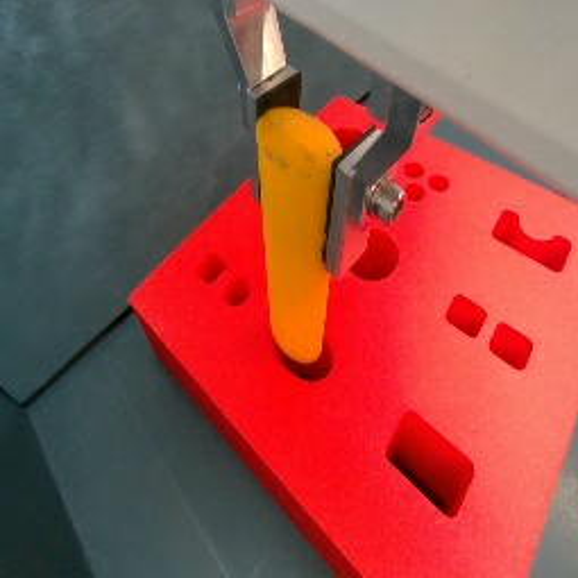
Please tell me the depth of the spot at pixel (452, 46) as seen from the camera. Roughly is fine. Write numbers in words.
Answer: Fifty-eight millimetres
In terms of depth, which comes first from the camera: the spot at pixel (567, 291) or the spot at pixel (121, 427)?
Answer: The spot at pixel (567, 291)
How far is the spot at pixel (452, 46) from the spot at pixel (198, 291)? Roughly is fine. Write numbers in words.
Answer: One hundred ninety-two millimetres
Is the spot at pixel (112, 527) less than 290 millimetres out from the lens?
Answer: Yes
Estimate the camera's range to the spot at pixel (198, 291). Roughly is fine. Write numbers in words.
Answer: Two hundred twenty-seven millimetres
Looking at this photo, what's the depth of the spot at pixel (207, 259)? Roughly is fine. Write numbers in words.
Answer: Two hundred forty-three millimetres
